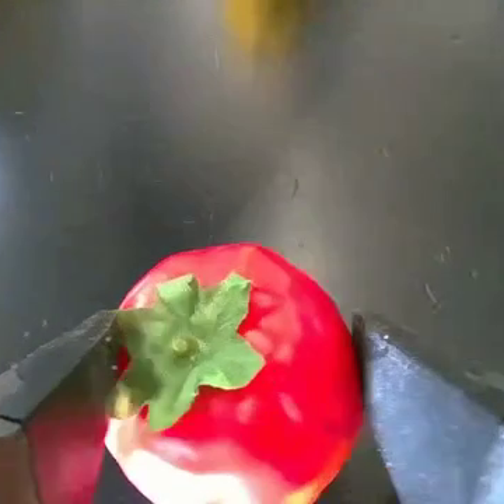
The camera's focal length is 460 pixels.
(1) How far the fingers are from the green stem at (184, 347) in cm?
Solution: 2.6
